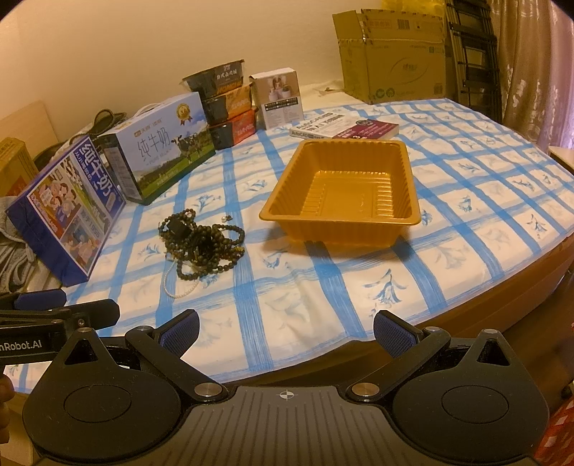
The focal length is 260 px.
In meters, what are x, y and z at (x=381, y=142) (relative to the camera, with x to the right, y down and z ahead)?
(0.189, -0.209, 0.482)

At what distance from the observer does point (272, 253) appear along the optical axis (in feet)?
1.300

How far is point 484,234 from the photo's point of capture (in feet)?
1.141

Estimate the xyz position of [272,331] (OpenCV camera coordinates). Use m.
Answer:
(-0.016, 0.097, 0.303)

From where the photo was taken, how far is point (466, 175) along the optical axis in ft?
1.545

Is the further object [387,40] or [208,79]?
[387,40]

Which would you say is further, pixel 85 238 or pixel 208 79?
pixel 208 79

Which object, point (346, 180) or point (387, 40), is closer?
point (346, 180)

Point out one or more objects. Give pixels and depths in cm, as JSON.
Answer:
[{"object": "tray", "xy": [341, 219], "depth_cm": 34.1}]

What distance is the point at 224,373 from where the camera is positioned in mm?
279

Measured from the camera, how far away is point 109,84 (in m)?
0.989

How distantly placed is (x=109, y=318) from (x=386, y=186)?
0.478 meters

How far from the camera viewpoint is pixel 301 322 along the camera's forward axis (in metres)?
0.303

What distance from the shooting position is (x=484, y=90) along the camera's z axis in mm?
1224

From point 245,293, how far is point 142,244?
27.9cm

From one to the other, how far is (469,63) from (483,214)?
1.520m

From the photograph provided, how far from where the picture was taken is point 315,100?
1.036 m

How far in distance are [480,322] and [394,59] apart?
3.149 ft
